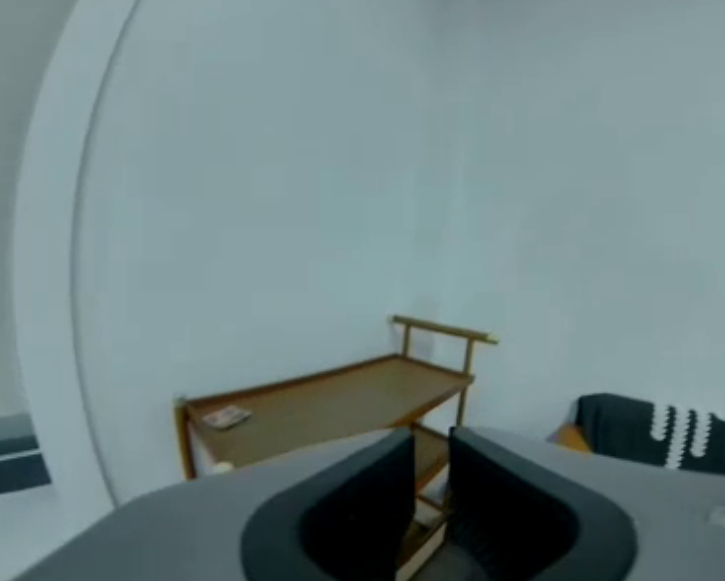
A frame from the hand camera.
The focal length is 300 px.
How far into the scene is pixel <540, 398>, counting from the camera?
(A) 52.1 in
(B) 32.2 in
B
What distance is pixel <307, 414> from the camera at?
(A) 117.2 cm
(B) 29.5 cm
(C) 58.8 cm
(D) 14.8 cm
C
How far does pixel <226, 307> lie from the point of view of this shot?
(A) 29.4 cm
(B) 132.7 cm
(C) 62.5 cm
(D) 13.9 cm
C
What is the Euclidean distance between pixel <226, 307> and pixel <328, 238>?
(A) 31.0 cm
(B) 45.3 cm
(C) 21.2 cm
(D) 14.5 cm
A
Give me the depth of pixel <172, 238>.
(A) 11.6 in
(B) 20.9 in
B
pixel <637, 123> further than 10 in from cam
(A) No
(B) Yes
B
